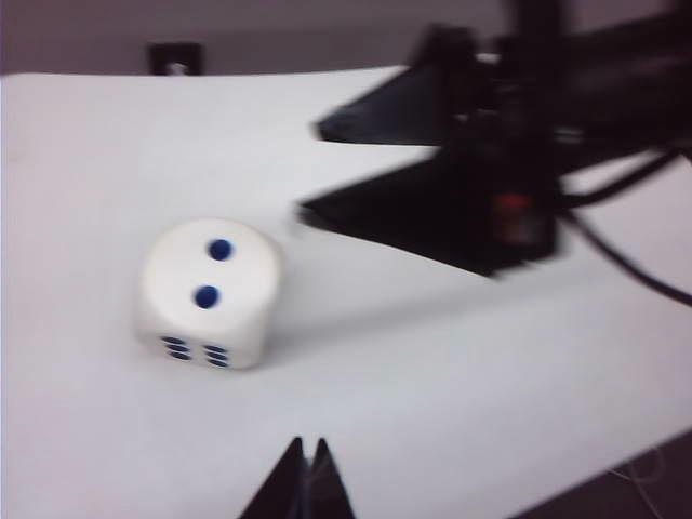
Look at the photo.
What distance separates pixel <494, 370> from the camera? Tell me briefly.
It's roughly 40.7 cm from the lens.
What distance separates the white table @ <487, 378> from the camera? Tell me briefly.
It's roughly 40.2 cm from the lens.
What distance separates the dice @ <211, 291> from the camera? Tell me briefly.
It's roughly 29.6 cm from the lens.
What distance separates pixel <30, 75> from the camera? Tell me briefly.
It's roughly 42.5 cm from the lens.
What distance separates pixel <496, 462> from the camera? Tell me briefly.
It's roughly 37.5 cm from the lens.
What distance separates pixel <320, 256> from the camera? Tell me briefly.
It's roughly 41.6 cm from the lens.
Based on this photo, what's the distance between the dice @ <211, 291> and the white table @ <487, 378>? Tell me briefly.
Straight line: 23.5 cm.
